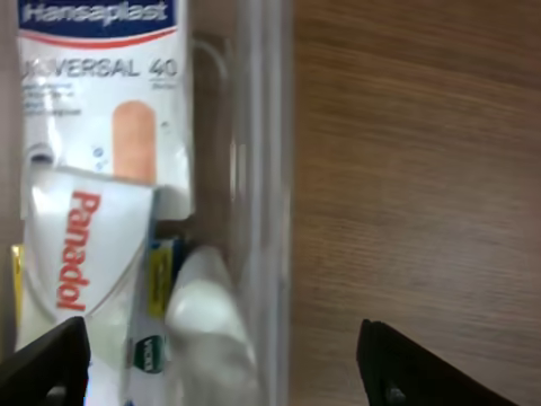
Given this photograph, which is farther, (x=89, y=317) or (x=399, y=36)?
(x=399, y=36)

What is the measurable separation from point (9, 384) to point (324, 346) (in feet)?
0.65

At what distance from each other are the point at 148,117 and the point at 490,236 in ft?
0.72

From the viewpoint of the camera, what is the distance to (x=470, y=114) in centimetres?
23.9

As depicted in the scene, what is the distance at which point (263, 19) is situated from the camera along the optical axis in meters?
0.22

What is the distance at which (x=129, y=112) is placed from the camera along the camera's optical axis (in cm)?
15.6

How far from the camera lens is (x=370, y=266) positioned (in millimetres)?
232

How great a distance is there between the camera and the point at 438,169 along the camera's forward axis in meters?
0.24

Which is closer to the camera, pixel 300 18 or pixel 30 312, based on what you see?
pixel 30 312

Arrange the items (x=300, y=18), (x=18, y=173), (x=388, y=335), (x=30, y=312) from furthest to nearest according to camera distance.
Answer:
(x=300, y=18) > (x=18, y=173) > (x=30, y=312) > (x=388, y=335)

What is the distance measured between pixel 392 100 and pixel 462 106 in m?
0.04

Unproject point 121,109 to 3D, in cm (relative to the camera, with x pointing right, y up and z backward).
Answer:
(-6.6, 4.1, -15.5)

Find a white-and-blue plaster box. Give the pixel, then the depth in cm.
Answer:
[107, 91], 15.4 cm

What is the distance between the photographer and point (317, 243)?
226 mm

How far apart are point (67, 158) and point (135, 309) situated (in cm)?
7.2

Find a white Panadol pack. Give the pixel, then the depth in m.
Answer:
[85,265], 0.133 m

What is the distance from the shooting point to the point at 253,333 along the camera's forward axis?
8.73 inches

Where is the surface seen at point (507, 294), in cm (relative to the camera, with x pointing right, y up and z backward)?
(15.0, -5.9, -24.8)

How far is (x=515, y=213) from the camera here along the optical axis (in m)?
0.25
